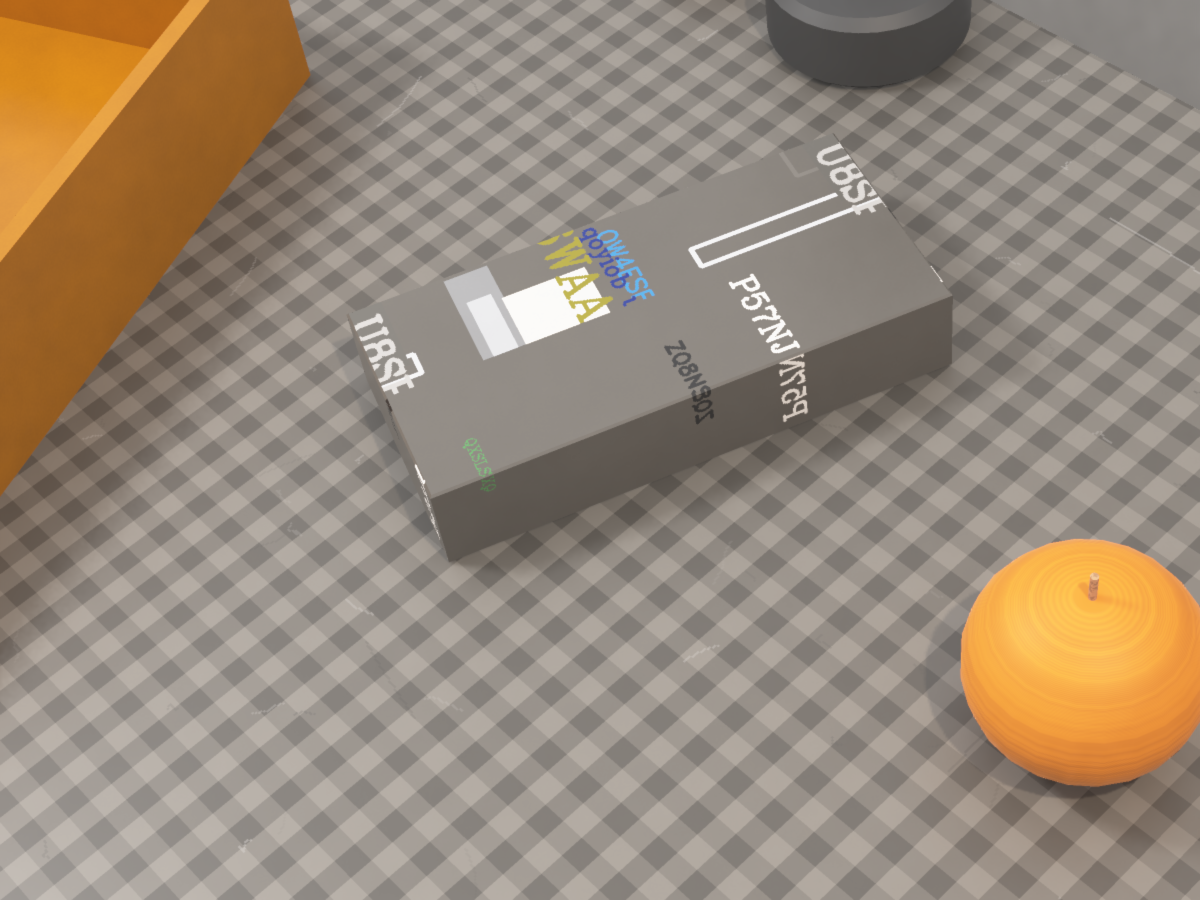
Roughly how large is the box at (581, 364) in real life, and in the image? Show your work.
Physical span ≈ 19.1 cm
Edge pixels: (394, 439), (909, 236)
Span in the image = √((909 - 394)² + (439 - 236)²) = 554 px
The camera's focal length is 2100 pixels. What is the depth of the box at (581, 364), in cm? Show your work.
Depth = focal length · physical span / span in the image = 2100 · 19.1 / 554 = 72.4 cm
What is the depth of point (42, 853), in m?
0.65
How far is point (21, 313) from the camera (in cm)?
73.4
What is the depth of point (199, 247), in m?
0.82
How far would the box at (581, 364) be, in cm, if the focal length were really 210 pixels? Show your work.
Depth = focal length · physical span / span in the image = 210 · 19.1 / 554 = 7.2 cm
